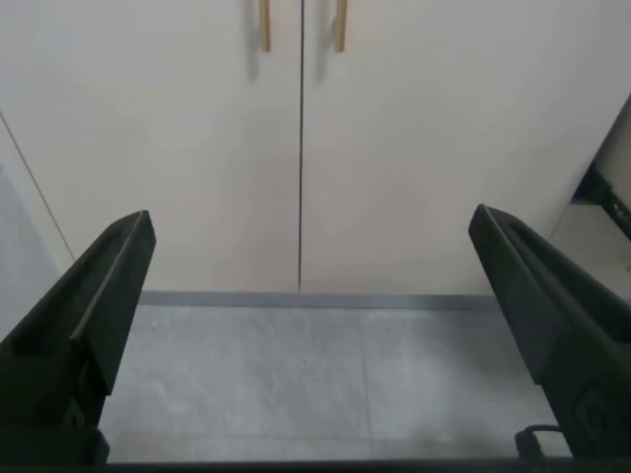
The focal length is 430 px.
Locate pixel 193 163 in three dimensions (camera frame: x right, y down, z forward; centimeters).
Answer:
(-18.0, -10.8, 62.7)

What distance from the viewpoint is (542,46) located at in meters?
0.534

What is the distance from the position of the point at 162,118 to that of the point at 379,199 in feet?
1.134

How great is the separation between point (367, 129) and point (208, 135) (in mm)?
221

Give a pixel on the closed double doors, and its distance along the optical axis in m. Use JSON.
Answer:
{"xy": [416, 132], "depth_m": 0.610}

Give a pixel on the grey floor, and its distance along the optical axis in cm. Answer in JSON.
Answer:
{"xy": [257, 368], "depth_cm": 86.7}

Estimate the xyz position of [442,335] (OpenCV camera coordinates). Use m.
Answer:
(0.267, 0.210, 0.932)

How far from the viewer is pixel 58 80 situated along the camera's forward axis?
1.734ft

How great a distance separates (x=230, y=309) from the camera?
95.7cm

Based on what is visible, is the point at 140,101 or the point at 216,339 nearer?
the point at 140,101

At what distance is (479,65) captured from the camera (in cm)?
54.6

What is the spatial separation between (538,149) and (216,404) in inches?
27.47

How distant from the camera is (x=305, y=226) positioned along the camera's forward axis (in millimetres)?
730

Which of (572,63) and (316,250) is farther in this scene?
(316,250)

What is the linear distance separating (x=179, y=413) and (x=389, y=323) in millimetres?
469

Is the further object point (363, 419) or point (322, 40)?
point (363, 419)

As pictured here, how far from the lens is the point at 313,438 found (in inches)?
30.63

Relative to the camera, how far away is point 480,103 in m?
0.582

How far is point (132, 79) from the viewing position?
0.534m
